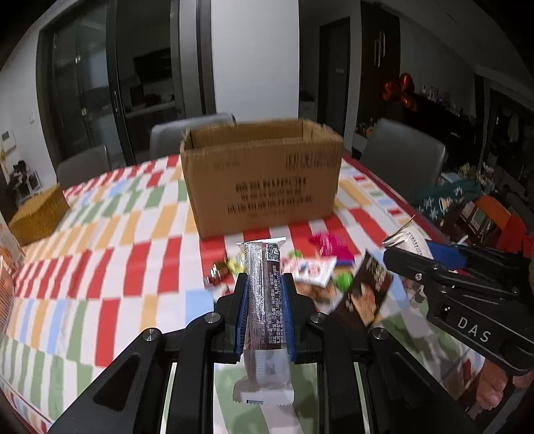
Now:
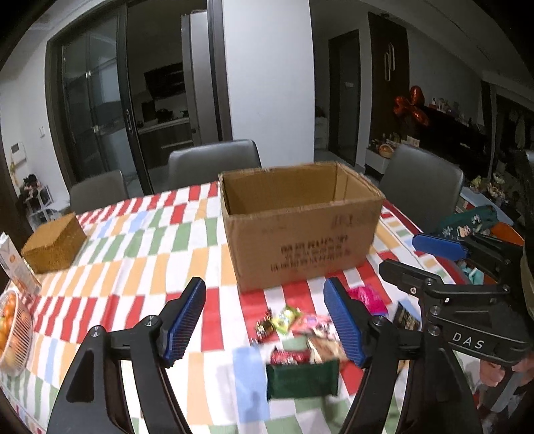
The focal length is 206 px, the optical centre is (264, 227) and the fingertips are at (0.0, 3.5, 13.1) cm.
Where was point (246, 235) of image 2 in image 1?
[199, 171]
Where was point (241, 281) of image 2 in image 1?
[199, 224]
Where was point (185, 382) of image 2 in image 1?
[138, 325]
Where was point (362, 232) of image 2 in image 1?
[322, 176]
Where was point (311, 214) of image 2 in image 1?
[263, 151]
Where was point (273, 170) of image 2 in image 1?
[237, 126]
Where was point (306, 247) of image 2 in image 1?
[262, 187]
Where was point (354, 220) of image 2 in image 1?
[311, 161]
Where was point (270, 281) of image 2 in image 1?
[230, 227]
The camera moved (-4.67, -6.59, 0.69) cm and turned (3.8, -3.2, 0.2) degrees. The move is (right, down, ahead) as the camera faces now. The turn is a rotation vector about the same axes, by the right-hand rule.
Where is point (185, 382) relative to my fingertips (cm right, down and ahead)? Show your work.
Same point in image 1: (138, 325)
Lens distortion: too large to triangulate
Depth ~ 20.3 cm
Right of the camera ~ -10.7 cm
Down from the camera ~ 20.9 cm
From the fingertips = (right, down, depth) - fingertips = (-10.7, 20.9, 20.3) - (0.0, 3.5, 13.1) = (-10.7, 17.4, 7.2) cm
If I closed now, would that point be between the fingertips? no
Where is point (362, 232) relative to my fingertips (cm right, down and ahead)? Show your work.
Same point in image 1: (322, 176)
Lens distortion: too large to triangulate
Depth ~ 29.2 cm
Right of the camera ~ 15.2 cm
Down from the camera ~ 0.9 cm
From the fingertips = (right, down, depth) - fingertips = (15.2, 0.9, 29.2) - (0.0, 3.5, 13.1) = (15.2, -2.6, 16.1) cm
If I closed now, would that point be between the fingertips? no
